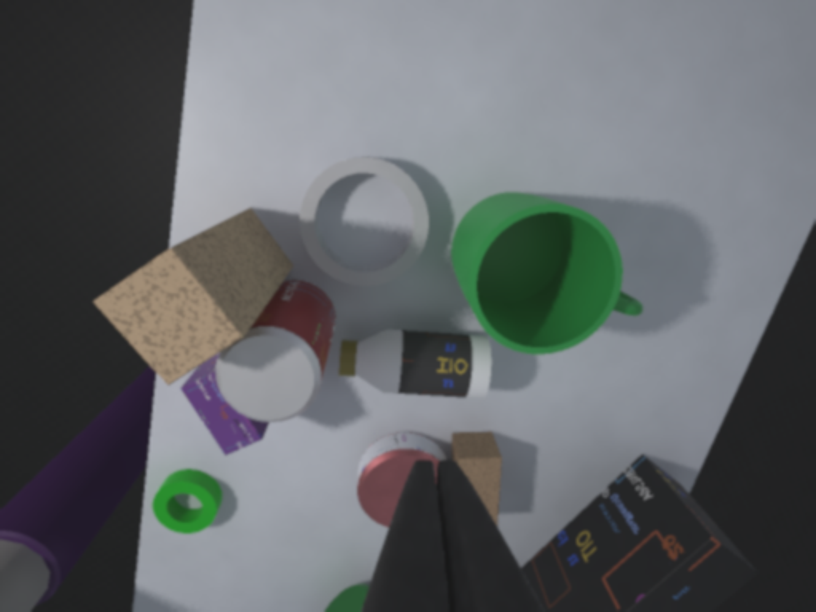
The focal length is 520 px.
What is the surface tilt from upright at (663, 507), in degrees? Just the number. 0
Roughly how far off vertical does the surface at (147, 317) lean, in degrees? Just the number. 90
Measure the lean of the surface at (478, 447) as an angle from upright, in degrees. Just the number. 0
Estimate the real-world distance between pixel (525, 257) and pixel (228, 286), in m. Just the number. 0.242
